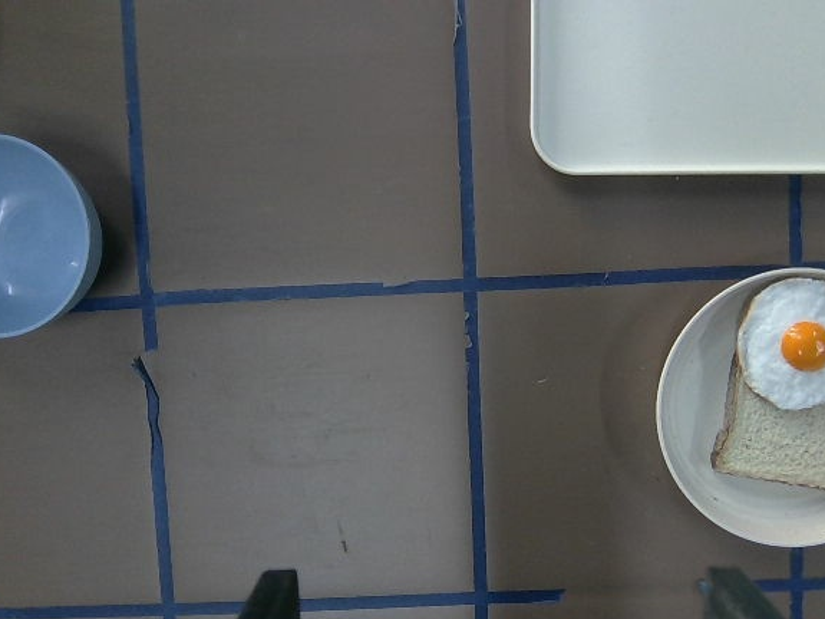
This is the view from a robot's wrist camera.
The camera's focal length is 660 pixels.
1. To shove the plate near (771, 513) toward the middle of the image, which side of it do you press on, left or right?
right
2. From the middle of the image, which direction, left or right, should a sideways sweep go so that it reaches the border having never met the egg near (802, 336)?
left
